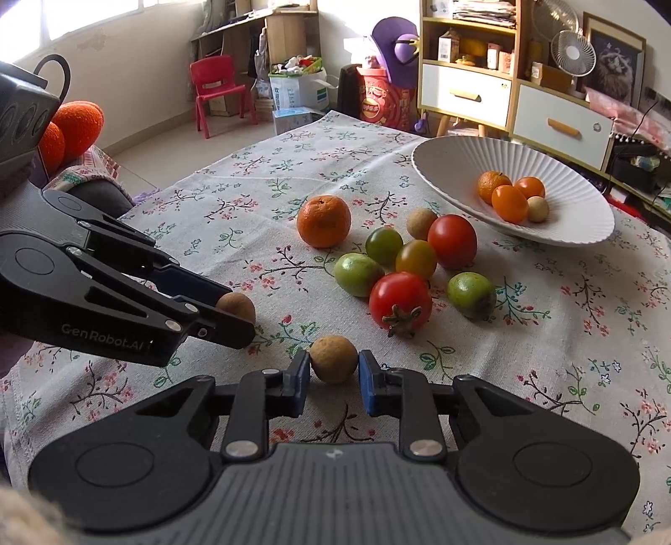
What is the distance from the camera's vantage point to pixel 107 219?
0.153m

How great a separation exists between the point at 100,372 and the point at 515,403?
0.225 meters

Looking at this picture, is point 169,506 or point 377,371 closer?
point 169,506

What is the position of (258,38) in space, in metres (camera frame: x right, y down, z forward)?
(-0.412, -1.364, 1.294)

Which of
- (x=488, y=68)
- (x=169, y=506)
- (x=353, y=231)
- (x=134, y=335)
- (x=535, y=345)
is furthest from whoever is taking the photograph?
(x=488, y=68)

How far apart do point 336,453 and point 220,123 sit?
219.7 cm

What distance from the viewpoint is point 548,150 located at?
2.697 ft

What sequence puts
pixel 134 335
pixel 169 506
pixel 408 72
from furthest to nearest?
pixel 408 72 → pixel 134 335 → pixel 169 506

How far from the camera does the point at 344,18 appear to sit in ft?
3.980

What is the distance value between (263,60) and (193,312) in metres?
1.780

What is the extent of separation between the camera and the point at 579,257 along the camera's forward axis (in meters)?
0.214

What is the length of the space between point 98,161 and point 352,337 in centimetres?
59.5

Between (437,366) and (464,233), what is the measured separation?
0.091 m

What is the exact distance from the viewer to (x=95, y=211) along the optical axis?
0.477ft

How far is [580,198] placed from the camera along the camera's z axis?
234 mm

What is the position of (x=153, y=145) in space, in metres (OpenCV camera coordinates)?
(-1.177, -0.919, 1.658)

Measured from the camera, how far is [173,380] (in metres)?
0.161

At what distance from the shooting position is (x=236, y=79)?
1663 millimetres

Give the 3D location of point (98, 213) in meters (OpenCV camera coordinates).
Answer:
(-0.142, -0.043, 0.146)

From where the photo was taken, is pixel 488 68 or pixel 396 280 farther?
pixel 488 68

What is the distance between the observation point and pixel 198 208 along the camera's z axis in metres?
0.300

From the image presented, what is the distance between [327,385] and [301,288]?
7.6cm
